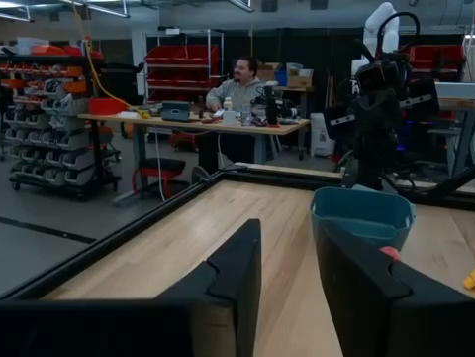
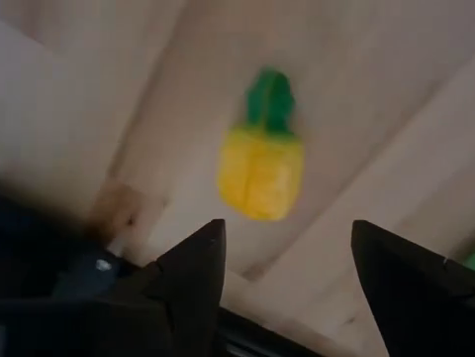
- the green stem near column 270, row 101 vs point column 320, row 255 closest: The green stem near column 270, row 101
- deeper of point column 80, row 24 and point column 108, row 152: Point column 108, row 152
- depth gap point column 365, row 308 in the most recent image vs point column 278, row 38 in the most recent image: 0.1 m
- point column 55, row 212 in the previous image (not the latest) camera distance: 2.7 m
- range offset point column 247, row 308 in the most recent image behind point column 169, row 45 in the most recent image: 0.1 m
